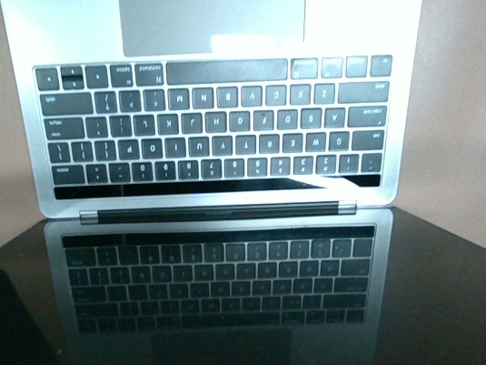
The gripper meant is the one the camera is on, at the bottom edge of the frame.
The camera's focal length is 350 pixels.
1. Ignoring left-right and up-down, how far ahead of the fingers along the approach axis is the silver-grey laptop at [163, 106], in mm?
122 mm
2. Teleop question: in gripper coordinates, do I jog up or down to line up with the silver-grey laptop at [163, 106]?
up
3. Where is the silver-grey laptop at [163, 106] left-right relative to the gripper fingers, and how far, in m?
0.016 m left
